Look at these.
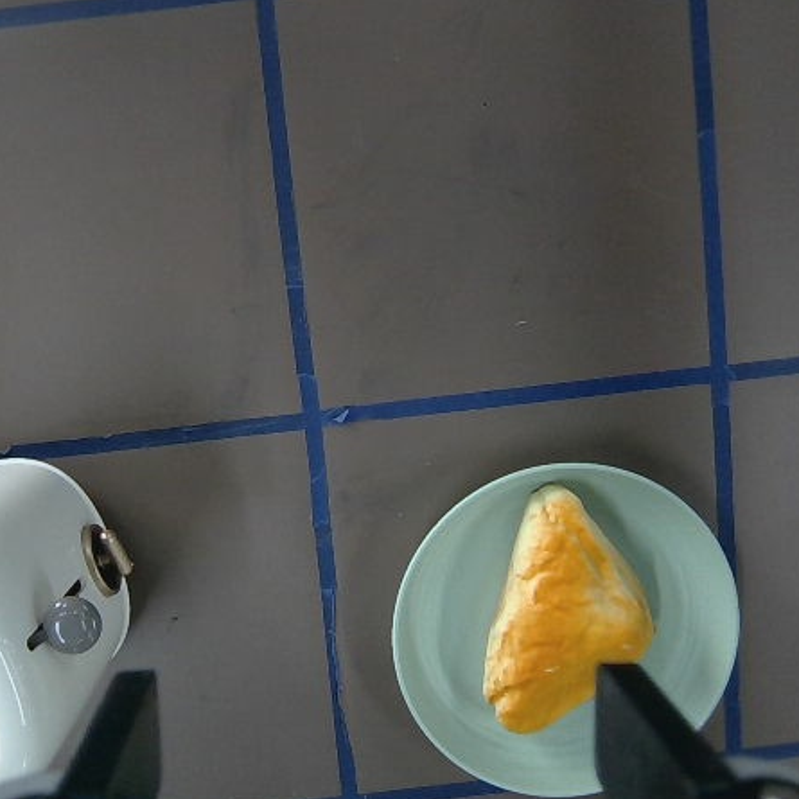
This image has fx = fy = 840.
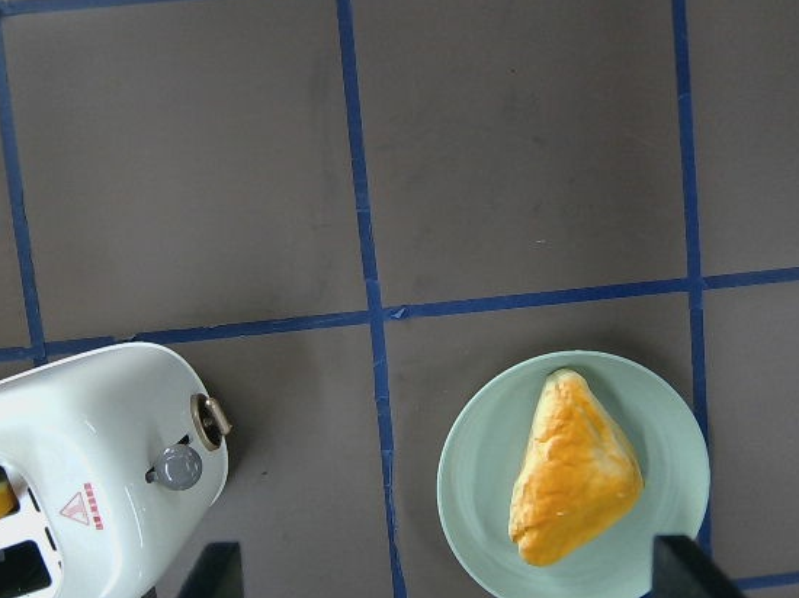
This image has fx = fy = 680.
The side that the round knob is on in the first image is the left.
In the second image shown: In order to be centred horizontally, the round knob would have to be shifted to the right.
